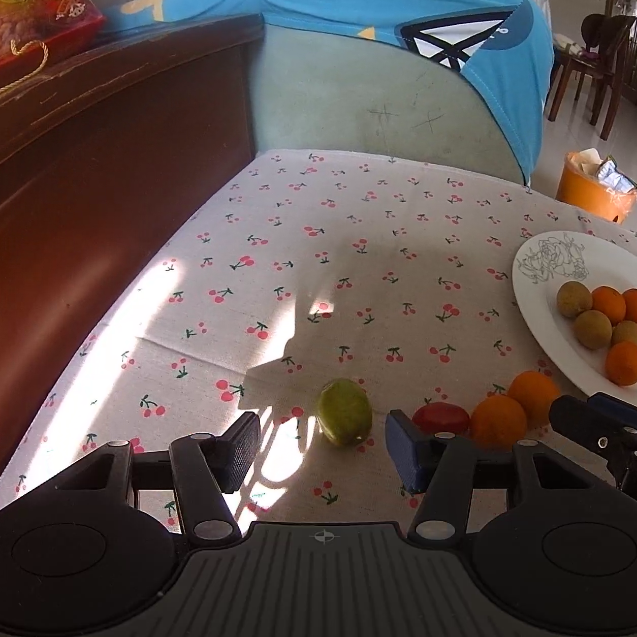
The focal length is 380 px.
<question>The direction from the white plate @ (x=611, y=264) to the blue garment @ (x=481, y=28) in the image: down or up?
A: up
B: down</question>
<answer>A</answer>
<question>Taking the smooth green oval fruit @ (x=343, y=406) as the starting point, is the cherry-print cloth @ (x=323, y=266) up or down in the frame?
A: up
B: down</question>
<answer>A</answer>
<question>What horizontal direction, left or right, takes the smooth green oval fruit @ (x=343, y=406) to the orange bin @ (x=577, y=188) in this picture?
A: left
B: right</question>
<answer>B</answer>
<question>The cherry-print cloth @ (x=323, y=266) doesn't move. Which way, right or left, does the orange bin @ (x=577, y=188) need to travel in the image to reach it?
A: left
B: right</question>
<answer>A</answer>
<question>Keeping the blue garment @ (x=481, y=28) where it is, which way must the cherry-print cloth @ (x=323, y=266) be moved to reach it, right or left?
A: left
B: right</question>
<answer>B</answer>
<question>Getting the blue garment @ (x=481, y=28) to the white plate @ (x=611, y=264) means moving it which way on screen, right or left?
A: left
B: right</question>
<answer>B</answer>
